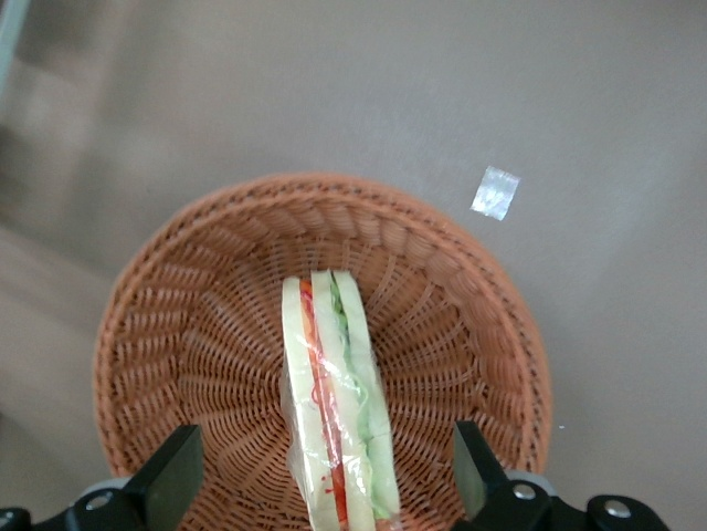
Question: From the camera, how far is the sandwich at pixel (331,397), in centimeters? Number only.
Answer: 23.4

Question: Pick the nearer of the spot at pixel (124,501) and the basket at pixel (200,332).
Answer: spot at pixel (124,501)

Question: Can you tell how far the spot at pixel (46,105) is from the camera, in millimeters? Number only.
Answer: 322

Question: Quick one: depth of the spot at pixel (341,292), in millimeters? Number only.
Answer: 274

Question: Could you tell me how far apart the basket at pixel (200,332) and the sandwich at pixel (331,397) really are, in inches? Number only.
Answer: 5.3

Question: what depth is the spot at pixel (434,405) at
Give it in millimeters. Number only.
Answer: 310

